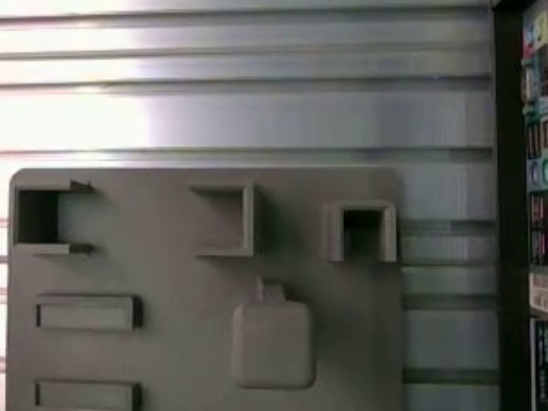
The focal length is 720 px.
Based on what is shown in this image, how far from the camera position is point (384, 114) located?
401 millimetres

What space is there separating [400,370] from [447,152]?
0.391 feet

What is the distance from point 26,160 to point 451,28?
0.251 m

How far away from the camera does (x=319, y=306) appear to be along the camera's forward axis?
39.3cm

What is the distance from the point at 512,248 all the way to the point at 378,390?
0.332 feet

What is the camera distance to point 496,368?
15.66 inches

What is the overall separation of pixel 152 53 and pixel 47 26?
66 mm

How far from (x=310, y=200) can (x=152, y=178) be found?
0.288 ft

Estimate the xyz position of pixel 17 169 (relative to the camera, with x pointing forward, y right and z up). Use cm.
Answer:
(40.3, -14.9, 2.1)

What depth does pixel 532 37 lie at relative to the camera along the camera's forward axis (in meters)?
0.371

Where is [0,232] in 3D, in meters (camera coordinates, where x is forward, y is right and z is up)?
(0.402, -0.159, -0.016)

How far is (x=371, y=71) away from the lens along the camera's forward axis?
0.402 m

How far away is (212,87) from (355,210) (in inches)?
4.34

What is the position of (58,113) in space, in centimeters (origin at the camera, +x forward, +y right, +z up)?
(40.4, -12.5, 5.4)

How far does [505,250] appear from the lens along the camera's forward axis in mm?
382

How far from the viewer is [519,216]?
382 mm

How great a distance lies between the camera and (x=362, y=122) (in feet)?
1.318

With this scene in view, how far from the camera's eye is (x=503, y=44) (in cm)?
38.5
